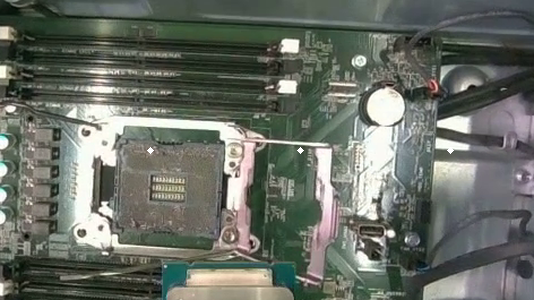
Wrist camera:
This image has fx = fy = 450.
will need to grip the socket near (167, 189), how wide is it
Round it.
approximately 6 centimeters
